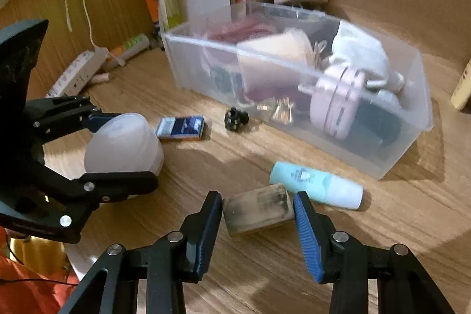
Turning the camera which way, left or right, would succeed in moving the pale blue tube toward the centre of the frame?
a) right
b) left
a

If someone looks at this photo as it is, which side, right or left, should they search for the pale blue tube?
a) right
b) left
a

